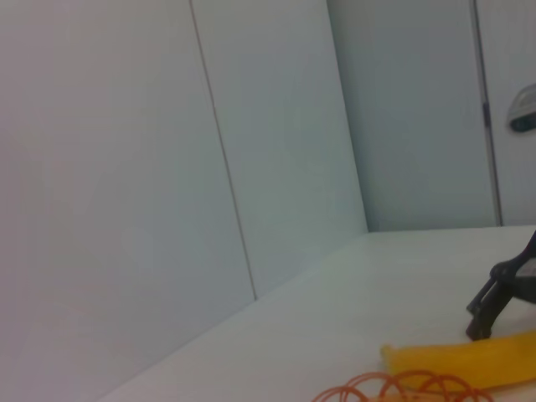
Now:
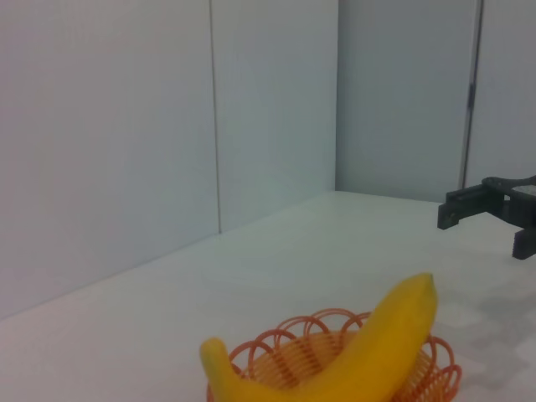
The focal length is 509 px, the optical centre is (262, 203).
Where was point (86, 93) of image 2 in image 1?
[100, 191]
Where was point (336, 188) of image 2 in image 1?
[368, 230]
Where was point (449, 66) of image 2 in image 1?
[456, 90]
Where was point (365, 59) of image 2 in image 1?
[371, 99]
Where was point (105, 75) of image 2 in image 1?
[116, 171]
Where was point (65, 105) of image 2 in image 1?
[81, 207]
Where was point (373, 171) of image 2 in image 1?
[403, 206]
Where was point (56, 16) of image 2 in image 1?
[60, 127]
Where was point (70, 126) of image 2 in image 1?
[89, 225]
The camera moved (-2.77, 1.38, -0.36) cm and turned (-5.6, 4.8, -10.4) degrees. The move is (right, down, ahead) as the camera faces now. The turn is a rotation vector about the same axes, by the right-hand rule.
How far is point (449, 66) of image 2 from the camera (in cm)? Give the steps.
Same point in image 1: (456, 90)
Lens distortion: small
Corrected for the turn = (456, 90) rotated by (5.6, -4.8, 10.4) degrees = (434, 74)
Disparity in x = 434 − 449 = -15 px
Pixels from centre = 434 − 262 = 172 px
Depth = (focal length × move right − pixels from centre × move ahead) ÷ disparity = (509 × (-2.77) − 172 × (-0.36)) ÷ (-15) = (-1409.93 − (-61.92)) ÷ (-15) = -1348.01 ÷ (-15) = 89.9 cm
